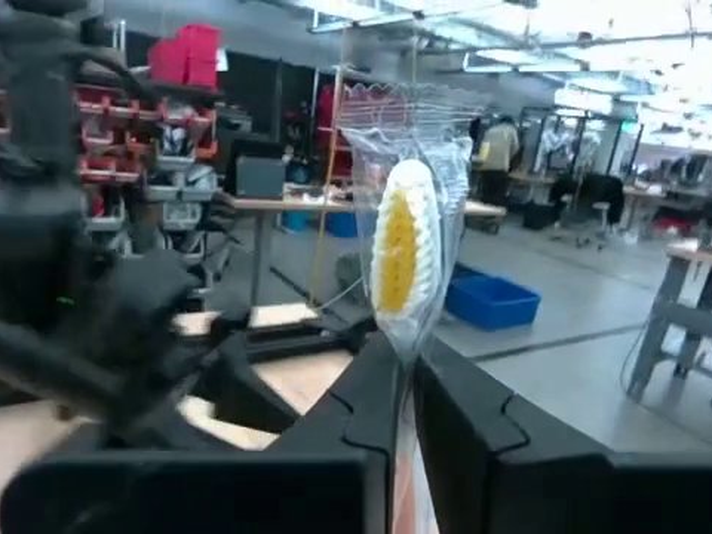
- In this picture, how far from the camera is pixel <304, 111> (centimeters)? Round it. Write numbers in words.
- four hundred eighty-six centimetres
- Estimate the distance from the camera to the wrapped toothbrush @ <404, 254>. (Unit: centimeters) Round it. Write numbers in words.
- ten centimetres
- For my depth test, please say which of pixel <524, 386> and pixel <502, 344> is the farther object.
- pixel <502, 344>
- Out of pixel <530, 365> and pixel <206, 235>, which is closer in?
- pixel <206, 235>
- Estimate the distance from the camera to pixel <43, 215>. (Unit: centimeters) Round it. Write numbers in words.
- twenty-five centimetres
